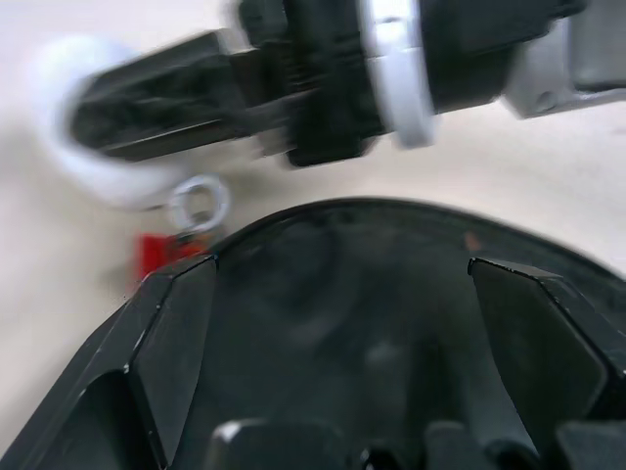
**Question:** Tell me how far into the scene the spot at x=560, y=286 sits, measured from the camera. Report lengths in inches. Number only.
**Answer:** 3.0

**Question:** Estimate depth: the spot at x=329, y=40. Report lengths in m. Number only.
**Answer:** 0.099

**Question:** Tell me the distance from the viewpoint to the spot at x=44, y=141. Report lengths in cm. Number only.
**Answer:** 13.2

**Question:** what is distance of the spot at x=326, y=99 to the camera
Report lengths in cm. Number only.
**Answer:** 10.7

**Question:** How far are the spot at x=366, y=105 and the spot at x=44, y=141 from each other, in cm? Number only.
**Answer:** 11.0

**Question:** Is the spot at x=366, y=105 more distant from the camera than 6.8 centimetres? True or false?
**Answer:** true

